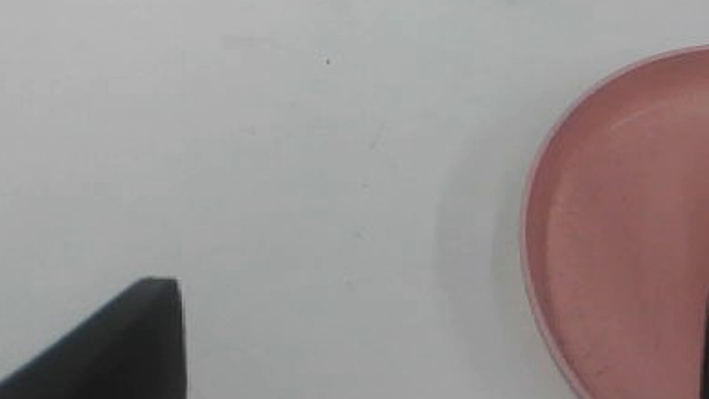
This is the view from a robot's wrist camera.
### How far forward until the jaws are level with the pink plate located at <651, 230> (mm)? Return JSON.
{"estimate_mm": 242}

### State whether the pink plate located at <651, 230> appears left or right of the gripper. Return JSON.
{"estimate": "right"}

